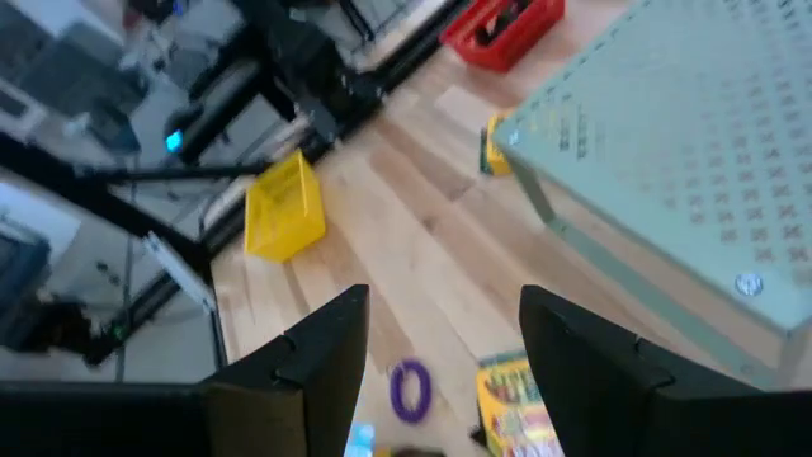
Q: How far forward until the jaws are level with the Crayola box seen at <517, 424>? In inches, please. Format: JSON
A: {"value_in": 5.2}
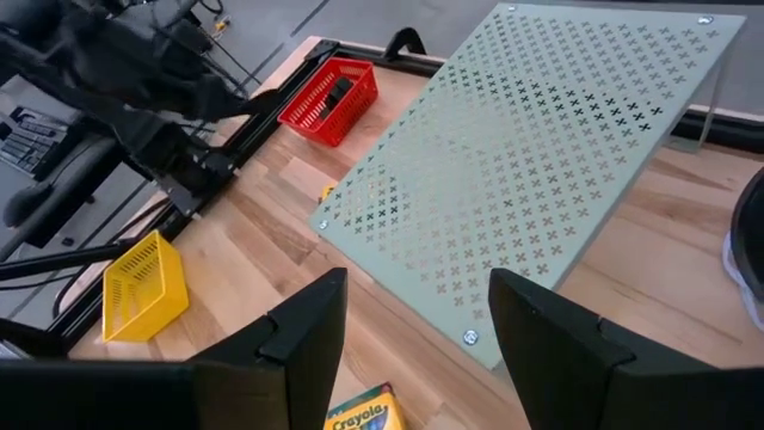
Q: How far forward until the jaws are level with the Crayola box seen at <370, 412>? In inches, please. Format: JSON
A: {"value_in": 6.8}
